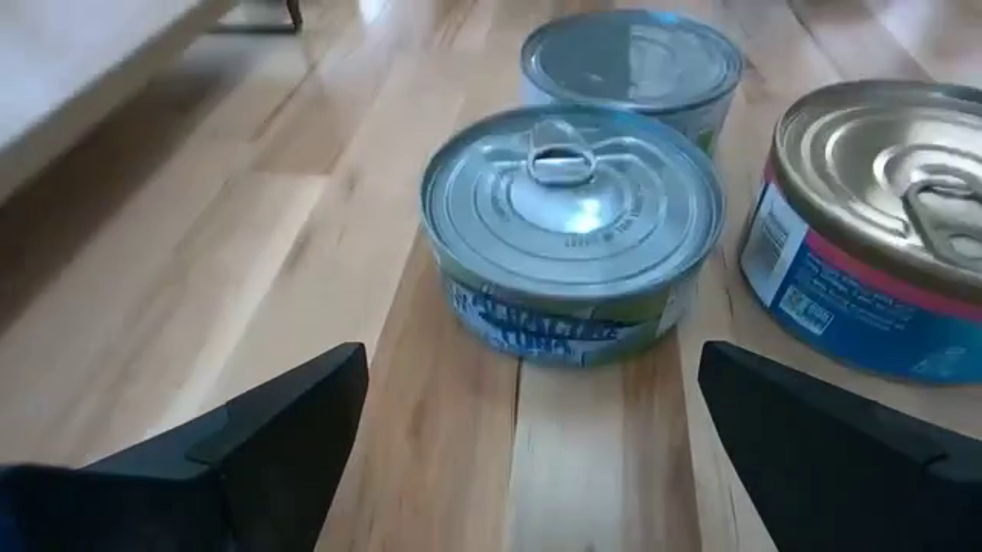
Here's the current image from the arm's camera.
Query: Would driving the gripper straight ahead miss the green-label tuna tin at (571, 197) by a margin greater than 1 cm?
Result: Yes.
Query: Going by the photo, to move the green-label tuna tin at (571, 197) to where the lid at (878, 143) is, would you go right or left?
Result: Right.
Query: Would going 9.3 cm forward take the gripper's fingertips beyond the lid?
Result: Yes.
